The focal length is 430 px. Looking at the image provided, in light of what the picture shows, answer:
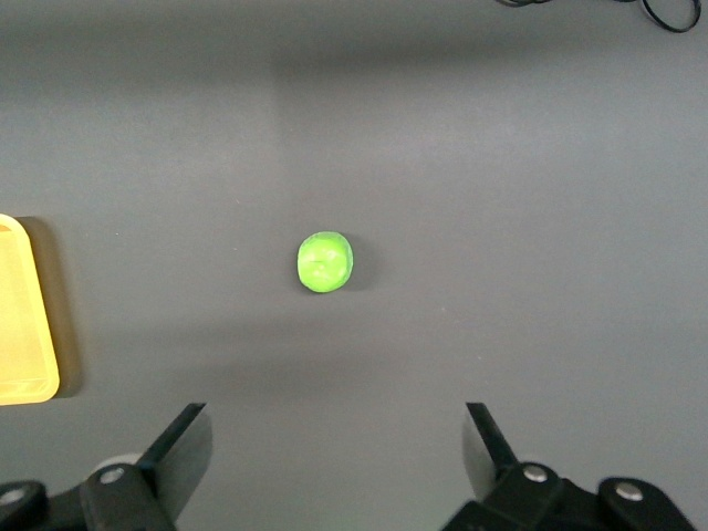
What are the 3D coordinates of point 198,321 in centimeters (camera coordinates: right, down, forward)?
(-22.2, 7.6, 59.9)

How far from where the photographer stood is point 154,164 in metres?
0.565

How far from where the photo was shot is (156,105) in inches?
21.75

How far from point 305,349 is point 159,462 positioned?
49.0cm

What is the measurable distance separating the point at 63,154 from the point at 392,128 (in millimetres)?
438

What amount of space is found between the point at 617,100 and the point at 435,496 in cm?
59.8

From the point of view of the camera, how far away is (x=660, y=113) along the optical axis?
0.533 m

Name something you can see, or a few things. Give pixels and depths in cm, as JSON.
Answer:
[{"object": "apple", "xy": [326, 262], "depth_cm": 50.6}]

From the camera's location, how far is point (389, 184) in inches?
22.01

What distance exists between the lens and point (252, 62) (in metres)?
0.540

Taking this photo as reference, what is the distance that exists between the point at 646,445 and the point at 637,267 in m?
0.263

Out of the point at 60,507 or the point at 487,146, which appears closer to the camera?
the point at 60,507

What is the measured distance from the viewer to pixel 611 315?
57.9cm

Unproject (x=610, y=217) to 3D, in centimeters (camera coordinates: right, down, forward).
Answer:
(33.2, -6.5, 55.6)

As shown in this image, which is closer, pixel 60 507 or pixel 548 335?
pixel 60 507

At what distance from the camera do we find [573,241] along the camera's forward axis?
1.849 feet

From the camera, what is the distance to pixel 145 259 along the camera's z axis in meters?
0.586

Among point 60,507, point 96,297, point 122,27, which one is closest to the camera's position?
point 60,507
